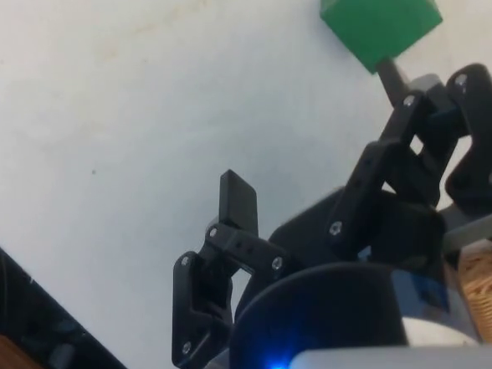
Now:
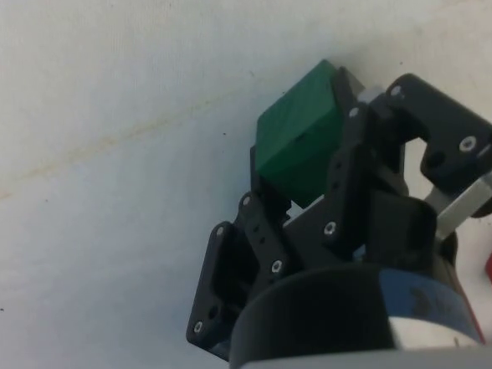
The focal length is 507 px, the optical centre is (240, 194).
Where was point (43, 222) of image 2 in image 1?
[140, 84]
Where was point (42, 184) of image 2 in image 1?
[143, 45]
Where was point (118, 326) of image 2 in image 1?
[189, 196]
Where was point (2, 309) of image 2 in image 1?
[93, 172]
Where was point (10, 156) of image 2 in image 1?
[121, 16]
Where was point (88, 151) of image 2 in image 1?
[185, 13]
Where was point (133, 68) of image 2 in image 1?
out of view
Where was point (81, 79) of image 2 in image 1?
out of view
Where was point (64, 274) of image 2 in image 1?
[150, 139]
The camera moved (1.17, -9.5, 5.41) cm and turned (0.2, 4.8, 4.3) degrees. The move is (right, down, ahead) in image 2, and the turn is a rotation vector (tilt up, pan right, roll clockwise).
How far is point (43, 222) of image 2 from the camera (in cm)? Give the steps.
In image 1: (140, 84)
Lens distortion: small
Corrected for the turn = (140, 84) rotated by (-0.2, -4.8, -4.3) degrees = (87, 93)
Disparity in y = 93 − 222 = -129 px
Pixels from centre = 93 − 194 = -101 px
Depth = (focal length × move down − pixels from centre × move ahead) ÷ disparity = (507 × (-9.5) − (-101) × 5.41) ÷ (-129) = (-4816.5 − (-546.41)) ÷ (-129) = -4270.09 ÷ (-129) = 33.1 cm
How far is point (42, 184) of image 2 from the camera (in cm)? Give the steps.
In image 1: (143, 45)
Lens distortion: small
Corrected for the turn = (143, 45) rotated by (-0.2, -4.8, -4.3) degrees = (87, 53)
Disparity in y = 53 − 184 = -131 px
Pixels from centre = 53 − 194 = -141 px
Depth = (focal length × move down − pixels from centre × move ahead) ÷ disparity = (507 × (-9.5) − (-141) × 5.41) ÷ (-131) = (-4816.5 − (-762.81)) ÷ (-131) = -4053.69 ÷ (-131) = 30.9 cm
